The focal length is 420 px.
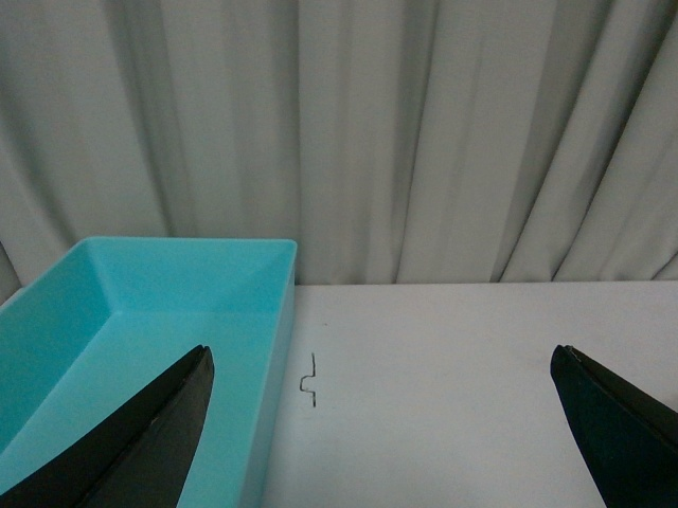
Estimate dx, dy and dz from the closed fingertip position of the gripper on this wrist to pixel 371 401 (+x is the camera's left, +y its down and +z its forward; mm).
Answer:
(-22, 113, 299)

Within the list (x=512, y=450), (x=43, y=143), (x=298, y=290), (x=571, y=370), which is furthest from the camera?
(x=298, y=290)

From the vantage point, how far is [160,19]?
0.377 meters

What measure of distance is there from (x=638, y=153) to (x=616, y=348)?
21.6 centimetres

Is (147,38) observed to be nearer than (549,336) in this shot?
Yes

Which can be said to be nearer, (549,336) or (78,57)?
(78,57)

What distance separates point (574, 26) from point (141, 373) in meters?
0.546

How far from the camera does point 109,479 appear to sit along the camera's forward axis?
0.062m

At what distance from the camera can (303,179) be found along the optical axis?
0.459 metres

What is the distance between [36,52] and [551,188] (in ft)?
1.788

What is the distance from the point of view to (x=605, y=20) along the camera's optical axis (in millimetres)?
391

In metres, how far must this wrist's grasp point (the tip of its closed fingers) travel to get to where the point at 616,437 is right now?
0.051

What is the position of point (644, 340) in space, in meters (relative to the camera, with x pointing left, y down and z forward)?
(-0.350, 0.092, 0.479)

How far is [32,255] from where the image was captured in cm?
52.1

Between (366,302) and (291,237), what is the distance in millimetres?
123

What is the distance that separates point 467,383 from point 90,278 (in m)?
0.417

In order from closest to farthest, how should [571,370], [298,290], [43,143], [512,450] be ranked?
[571,370], [512,450], [43,143], [298,290]

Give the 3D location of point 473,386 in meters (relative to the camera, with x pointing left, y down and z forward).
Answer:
(-0.134, 0.126, 0.419)

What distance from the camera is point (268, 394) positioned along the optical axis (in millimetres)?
310

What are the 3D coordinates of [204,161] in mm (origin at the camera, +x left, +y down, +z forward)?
(141, -104, 445)

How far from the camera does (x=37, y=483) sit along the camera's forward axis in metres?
0.060

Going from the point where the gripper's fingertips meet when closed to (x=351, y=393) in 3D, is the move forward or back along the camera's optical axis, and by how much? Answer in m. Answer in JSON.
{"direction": "forward", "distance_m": 0.309}

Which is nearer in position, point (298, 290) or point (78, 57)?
point (78, 57)

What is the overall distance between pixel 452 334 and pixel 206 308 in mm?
290

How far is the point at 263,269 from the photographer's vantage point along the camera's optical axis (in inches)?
18.39

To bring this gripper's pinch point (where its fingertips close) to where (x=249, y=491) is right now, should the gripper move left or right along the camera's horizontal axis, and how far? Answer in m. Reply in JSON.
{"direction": "left", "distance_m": 0.066}

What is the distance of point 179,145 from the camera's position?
43.8cm
